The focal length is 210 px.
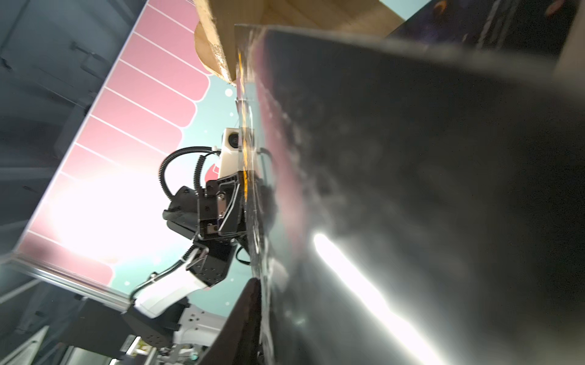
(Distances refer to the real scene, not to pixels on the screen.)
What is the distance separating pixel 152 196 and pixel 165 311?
42.9 centimetres

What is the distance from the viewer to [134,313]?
0.423 meters

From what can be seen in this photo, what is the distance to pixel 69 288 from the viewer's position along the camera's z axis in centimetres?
69.3

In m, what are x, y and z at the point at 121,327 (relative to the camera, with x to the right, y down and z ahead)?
(-0.662, 0.572, 0.815)

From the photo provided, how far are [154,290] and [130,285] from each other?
0.473m

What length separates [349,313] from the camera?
1.90 inches

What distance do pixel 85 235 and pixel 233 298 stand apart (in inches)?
22.32

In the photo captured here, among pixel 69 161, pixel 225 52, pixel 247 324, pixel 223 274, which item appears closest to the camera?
pixel 247 324

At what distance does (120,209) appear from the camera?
0.733 m

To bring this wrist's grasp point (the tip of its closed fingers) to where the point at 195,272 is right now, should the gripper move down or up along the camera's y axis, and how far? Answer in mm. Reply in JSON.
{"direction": "down", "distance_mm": 110}

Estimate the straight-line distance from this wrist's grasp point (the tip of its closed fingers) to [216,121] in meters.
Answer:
0.767

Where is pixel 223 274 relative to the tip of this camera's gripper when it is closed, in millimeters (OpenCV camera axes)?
(-108, 109, 256)

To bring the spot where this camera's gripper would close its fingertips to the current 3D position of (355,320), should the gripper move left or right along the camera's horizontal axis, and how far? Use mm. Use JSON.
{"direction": "right", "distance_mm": 17}

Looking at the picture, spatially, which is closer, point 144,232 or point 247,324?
point 247,324

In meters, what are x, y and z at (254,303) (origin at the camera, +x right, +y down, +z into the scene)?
(-0.013, 0.049, 0.082)

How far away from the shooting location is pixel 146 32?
2.399 feet

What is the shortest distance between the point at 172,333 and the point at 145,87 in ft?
2.409

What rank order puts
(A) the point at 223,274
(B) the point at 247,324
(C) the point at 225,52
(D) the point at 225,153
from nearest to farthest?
(B) the point at 247,324 → (C) the point at 225,52 → (D) the point at 225,153 → (A) the point at 223,274

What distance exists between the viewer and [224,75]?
0.835 feet

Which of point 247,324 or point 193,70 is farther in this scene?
point 193,70

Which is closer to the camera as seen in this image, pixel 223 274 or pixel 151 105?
pixel 223 274

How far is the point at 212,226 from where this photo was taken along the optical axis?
261 mm

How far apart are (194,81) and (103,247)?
649mm

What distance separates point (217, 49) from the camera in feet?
0.634

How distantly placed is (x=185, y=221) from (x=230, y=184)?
137 millimetres

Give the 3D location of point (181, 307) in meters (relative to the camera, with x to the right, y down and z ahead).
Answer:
(-0.243, 0.286, 0.469)

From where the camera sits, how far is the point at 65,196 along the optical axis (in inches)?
27.82
